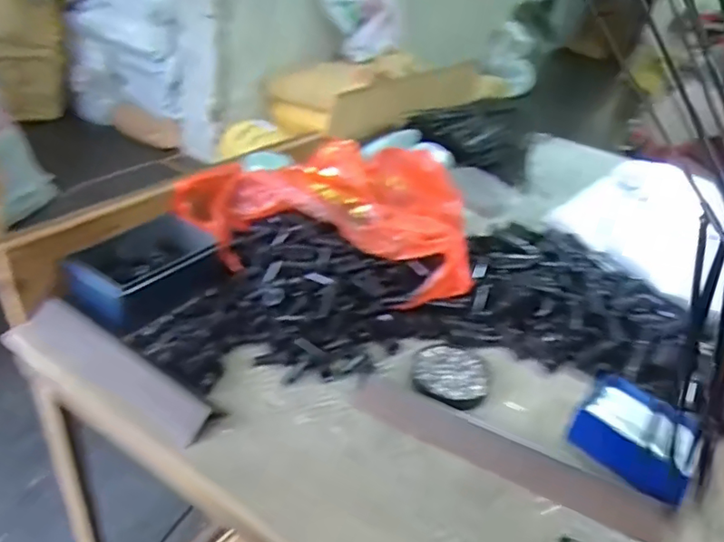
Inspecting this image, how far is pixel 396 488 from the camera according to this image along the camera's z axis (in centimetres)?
47.3

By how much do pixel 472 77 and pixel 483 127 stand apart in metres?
0.27

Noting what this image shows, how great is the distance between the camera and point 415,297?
0.65 m

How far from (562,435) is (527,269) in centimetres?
27.5

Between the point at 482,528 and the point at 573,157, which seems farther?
the point at 573,157

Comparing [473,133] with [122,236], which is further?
[473,133]

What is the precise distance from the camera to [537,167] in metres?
1.28

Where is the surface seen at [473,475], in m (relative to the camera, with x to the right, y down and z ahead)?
(0.099, 0.182, 0.489)

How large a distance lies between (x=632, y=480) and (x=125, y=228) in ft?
2.00

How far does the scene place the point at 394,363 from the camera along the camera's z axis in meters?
0.61

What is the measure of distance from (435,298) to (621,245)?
0.40 metres

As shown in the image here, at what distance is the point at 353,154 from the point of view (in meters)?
0.75

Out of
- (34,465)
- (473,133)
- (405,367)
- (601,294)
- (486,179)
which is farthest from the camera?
(34,465)

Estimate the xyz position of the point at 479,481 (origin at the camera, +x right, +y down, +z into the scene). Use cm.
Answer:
(10.3, 18.6, 48.3)

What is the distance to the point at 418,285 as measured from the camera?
2.179 ft

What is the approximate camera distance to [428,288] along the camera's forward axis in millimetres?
655

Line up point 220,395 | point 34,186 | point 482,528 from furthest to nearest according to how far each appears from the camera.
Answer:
point 34,186
point 220,395
point 482,528

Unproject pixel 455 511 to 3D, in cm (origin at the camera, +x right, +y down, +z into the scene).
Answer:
(7.8, 20.1, 45.8)

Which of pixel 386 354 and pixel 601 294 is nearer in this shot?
pixel 386 354

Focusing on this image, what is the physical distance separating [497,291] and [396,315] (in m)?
0.14

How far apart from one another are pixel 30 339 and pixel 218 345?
198mm

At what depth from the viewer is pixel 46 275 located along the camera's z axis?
0.60 meters

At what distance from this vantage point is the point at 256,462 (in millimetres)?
484
